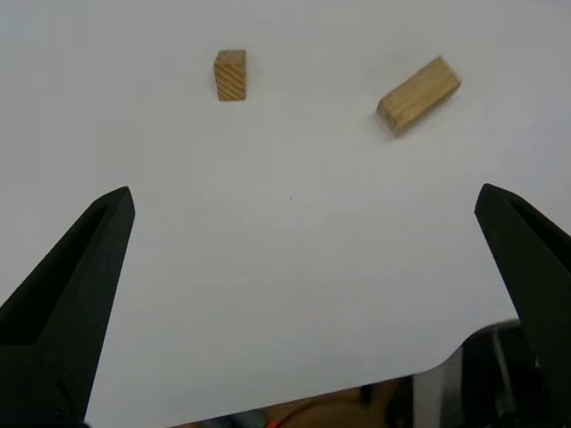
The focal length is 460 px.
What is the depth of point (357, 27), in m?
0.40
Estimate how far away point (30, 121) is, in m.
0.43
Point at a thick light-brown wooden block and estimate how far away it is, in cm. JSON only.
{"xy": [432, 83], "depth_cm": 36.1}
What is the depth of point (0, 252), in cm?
42.8
